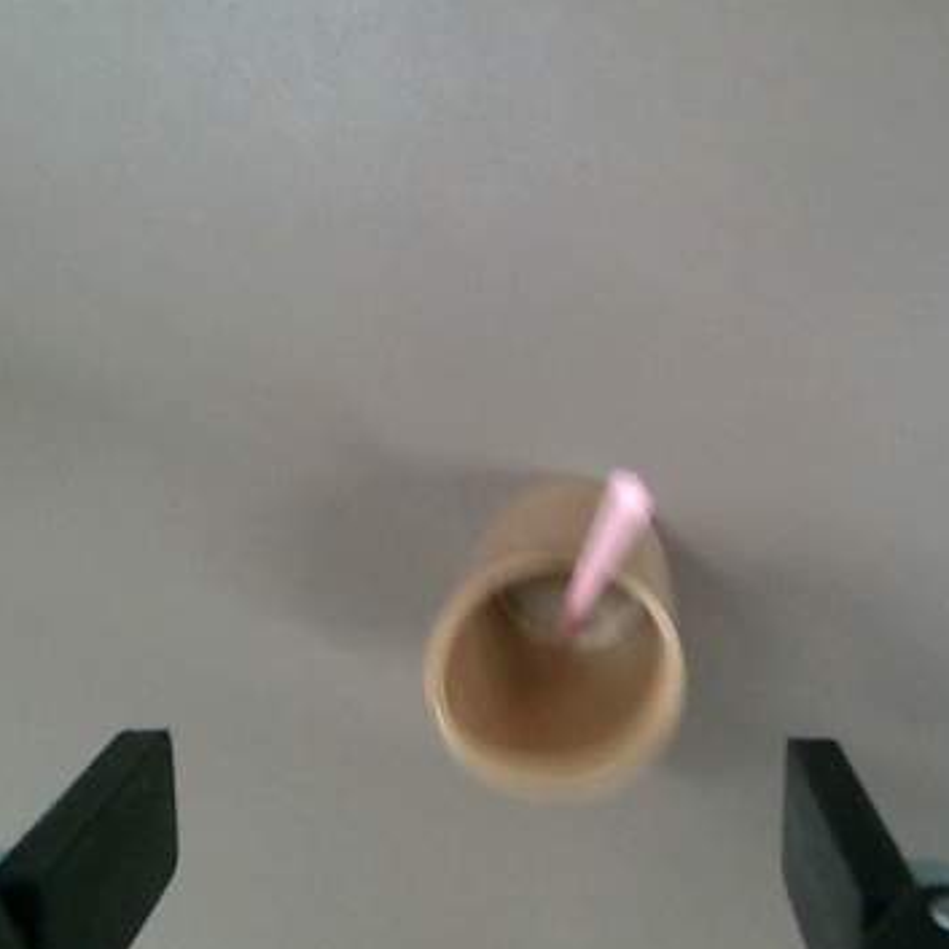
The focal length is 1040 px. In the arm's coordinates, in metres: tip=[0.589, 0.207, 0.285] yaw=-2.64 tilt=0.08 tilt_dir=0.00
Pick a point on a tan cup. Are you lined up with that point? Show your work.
Tan cup: pixel (547, 716)
Where the gripper would land: (571, 469)
Error right in the picture ≈ -0.008 m
Error up in the picture ≈ -0.083 m
Picture right, in the arm's axes = (cos(yaw), sin(yaw)) = (cos(-2.64), sin(-2.64)) = (-0.877, -0.481)
Picture up, in the arm's axes = (-sin(yaw), cos(yaw)) = (0.481, -0.877)
Move = error right × picture right + error up × picture up = -0.008 × (-0.877, -0.481) + (-0.083) × (0.481, -0.877) = (-0.033, 0.077) m
Target = tip + move = (0.589, 0.207) + (-0.033, 0.077) = (0.556, 0.284) m
Distance to move = √((-0.033)² + 0.077²) = 0.084 m
Lined up (within 0.02 m)? 0.084 ≥ 0.02, so no
